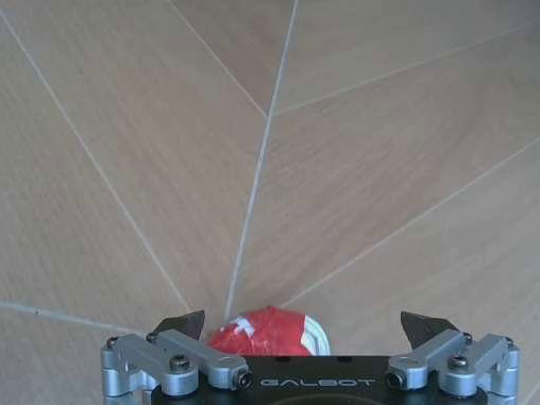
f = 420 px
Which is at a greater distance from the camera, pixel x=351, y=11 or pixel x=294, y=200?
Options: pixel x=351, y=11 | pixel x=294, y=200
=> pixel x=351, y=11
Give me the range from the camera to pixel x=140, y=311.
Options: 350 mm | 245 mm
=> 245 mm
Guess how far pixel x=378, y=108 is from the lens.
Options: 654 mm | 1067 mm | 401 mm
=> 401 mm
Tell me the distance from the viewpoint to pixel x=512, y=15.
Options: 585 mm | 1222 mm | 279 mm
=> 585 mm
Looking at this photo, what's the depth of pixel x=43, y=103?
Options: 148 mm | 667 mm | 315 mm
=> 315 mm
